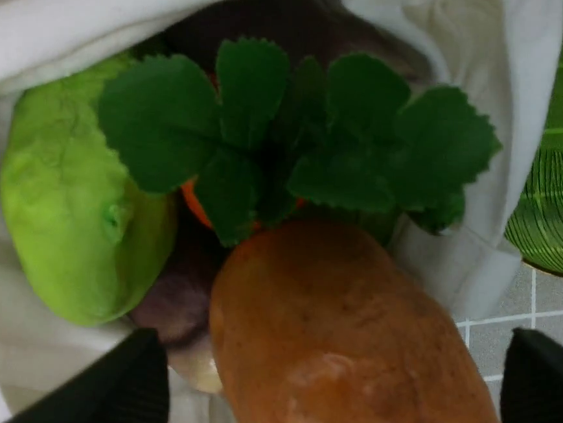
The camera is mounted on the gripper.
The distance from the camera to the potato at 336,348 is 11.8 cm.
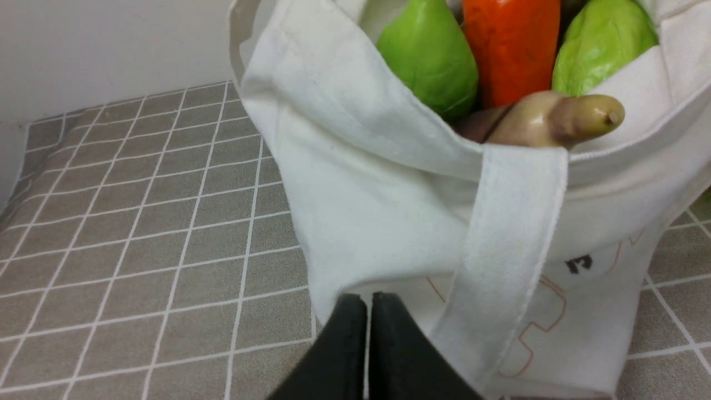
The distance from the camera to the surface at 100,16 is 50.9 cm.
